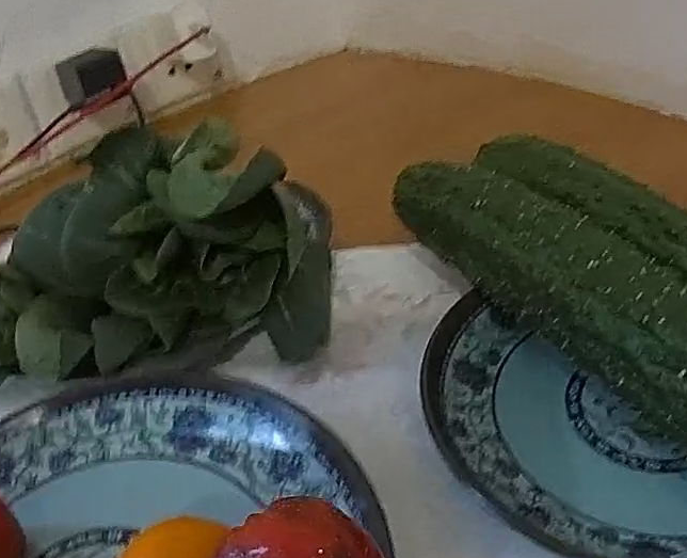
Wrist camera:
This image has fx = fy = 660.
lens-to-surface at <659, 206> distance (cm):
20.9
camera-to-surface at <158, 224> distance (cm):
22.7
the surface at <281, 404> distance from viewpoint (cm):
19.5
